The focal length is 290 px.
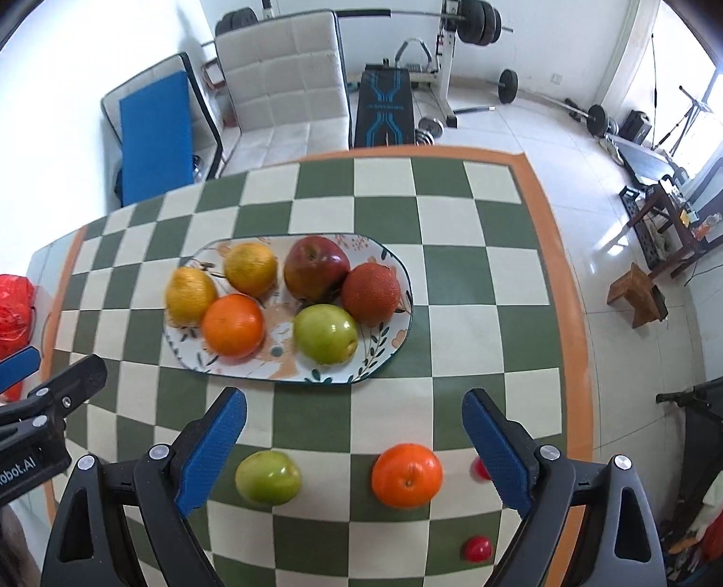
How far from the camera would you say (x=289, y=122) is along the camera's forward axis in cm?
89.2

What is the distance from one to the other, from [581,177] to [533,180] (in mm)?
1583

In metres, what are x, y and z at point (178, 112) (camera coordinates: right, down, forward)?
(-0.573, -0.591, 0.660)

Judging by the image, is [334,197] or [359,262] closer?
[359,262]

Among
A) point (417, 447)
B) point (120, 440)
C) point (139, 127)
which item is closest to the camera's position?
point (417, 447)

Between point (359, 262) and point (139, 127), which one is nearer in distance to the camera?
point (359, 262)

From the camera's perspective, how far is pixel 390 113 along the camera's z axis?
1.280 m

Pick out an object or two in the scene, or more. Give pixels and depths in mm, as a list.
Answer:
- red apple [314,266]: 256 mm
- dark red fruit [370,285]: 251 mm
- oval floral plate [241,367]: 265 mm
- green apple [326,333]: 238 mm

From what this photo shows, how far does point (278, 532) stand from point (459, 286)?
33.1 centimetres

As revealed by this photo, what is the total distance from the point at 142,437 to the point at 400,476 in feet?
1.013

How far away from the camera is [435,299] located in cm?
30.7

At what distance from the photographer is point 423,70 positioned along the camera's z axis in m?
1.512

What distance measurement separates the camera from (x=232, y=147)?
0.908 metres

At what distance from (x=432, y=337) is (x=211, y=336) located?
218 millimetres

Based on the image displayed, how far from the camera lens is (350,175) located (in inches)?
14.94

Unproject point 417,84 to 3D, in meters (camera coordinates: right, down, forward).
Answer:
(0.408, -1.492, 1.664)

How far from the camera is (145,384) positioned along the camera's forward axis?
0.280 m

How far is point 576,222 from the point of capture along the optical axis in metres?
1.202
